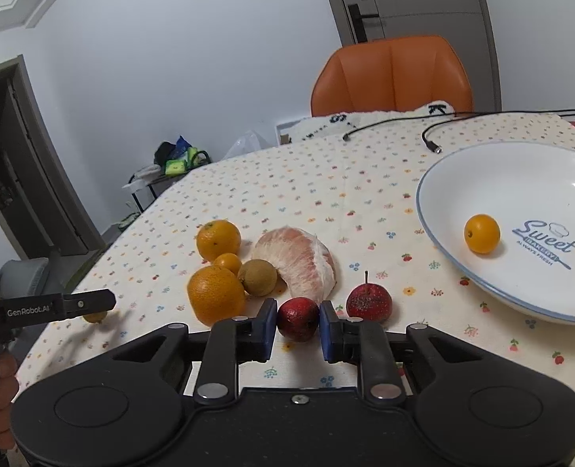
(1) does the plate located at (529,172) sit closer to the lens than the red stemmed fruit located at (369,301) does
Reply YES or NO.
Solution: NO
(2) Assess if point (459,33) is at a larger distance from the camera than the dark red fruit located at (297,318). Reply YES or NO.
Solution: YES
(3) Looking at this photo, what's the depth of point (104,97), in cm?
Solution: I'd estimate 176.3 cm.
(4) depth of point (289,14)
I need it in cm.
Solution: The depth is 130.2 cm.
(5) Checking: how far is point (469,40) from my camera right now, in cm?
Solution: Point (469,40) sits about 113.5 cm away.
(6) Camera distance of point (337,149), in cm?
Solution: It's about 41.7 cm away.
